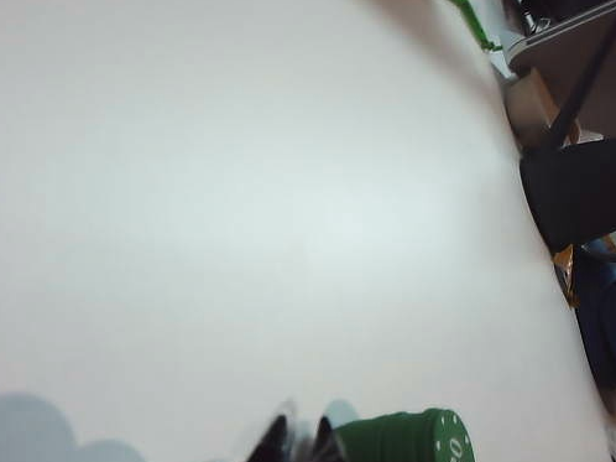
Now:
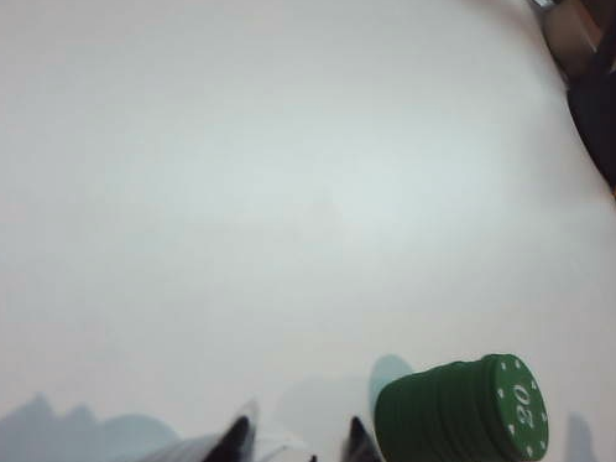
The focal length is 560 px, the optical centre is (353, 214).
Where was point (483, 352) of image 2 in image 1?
[425, 405]
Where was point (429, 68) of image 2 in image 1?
[401, 130]
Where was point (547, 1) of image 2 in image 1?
[511, 74]
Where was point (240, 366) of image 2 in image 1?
[207, 400]
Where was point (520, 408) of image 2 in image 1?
[453, 460]
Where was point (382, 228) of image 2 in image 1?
[345, 278]
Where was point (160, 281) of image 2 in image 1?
[146, 316]
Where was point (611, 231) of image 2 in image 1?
[548, 295]
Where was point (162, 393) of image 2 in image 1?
[137, 420]
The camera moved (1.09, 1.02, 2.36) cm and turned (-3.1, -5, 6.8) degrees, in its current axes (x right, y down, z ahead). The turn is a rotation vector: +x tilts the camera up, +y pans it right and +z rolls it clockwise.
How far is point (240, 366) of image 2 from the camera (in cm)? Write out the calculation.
Same point in image 1: (207, 400)
Lens distortion: small
With the camera's turn undone = (207, 400) rotated by (3.1, 5, -6.8) degrees = (280, 377)
Disparity in x = 280 - 240 = 40 px
Pixels from centre = 280 - 353 = -73 px
Depth = (focal length * move right - pixels from centre * move ahead) / disparity = (560 * 1.09 - (-73) * 2.36) / 40 = (610.4 - (-172.28)) / 40 = 782.68 / 40 = 19.6 cm
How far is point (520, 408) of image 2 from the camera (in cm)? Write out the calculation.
Same point in image 1: (453, 460)
Lens distortion: small
With the camera's turn undone = (453, 460) rotated by (3.1, 5, -6.8) degrees = (528, 413)
Disparity in x = 528 - 520 = 8 px, too small to triangulate
Depth ~ 21.0 cm
